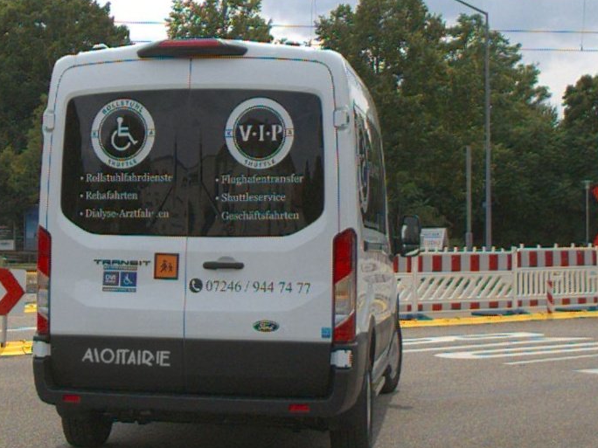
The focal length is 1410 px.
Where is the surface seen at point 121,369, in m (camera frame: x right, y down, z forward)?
(-1.03, 0.82, 8.20)

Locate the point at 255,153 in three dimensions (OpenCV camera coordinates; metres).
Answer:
(-0.25, -0.38, 8.00)

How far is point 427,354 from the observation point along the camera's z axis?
53.7ft

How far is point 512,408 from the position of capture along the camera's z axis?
11551 millimetres

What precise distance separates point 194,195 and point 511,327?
1306 centimetres

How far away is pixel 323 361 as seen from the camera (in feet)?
26.1

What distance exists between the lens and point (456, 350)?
16.9 m

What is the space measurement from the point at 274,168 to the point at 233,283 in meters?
0.66

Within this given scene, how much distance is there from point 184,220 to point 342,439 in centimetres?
170

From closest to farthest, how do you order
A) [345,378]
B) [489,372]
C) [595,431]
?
1. [345,378]
2. [595,431]
3. [489,372]

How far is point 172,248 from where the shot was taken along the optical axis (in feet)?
26.4

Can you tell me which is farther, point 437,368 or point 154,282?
point 437,368

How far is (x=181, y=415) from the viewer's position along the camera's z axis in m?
8.95

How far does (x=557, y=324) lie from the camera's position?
2142 cm

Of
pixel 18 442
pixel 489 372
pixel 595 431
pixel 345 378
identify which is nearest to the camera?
pixel 345 378

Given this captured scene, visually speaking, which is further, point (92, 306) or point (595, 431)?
point (595, 431)

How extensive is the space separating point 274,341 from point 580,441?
3015mm

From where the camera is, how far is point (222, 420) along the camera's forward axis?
911 cm

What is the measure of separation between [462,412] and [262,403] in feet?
12.3

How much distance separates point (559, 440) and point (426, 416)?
1.28 meters

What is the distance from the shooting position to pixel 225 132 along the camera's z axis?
7969 millimetres

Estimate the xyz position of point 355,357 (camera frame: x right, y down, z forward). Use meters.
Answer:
(0.31, 0.71, 7.98)
